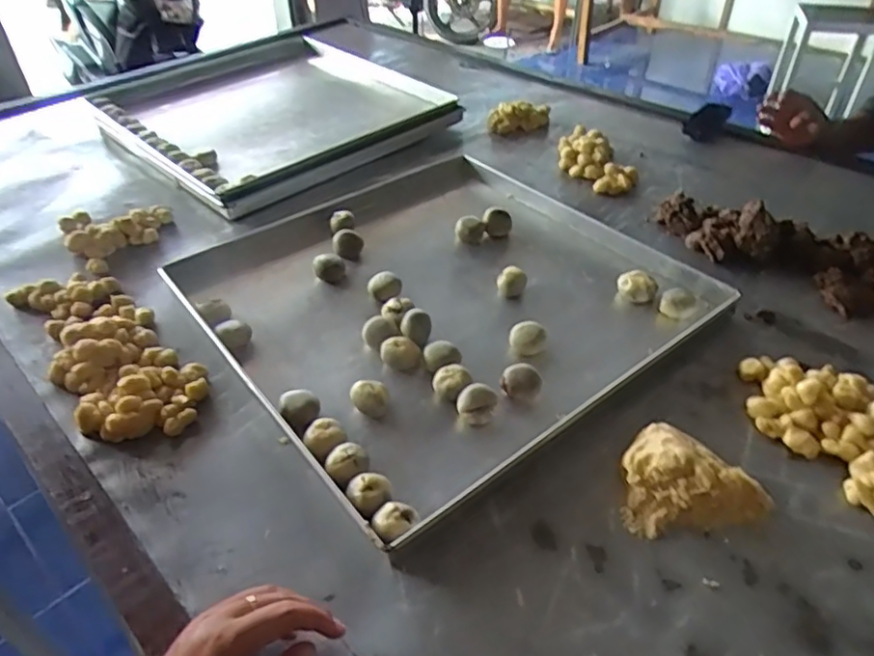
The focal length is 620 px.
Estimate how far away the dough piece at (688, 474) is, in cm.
54.1
